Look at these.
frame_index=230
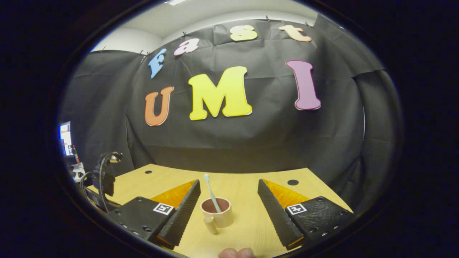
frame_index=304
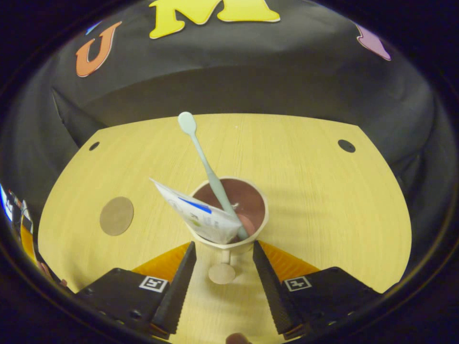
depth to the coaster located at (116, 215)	22 cm.
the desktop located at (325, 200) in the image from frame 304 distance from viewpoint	22 cm.
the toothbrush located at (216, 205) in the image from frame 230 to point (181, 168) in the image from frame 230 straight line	50 cm.
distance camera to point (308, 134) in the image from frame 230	48 cm.
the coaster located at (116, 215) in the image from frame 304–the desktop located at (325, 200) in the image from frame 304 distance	38 cm.
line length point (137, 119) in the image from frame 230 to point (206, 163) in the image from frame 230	73 cm.
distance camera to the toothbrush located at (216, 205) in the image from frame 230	25 cm.
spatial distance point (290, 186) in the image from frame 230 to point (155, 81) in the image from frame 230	119 cm.
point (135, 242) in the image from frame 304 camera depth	19 cm.
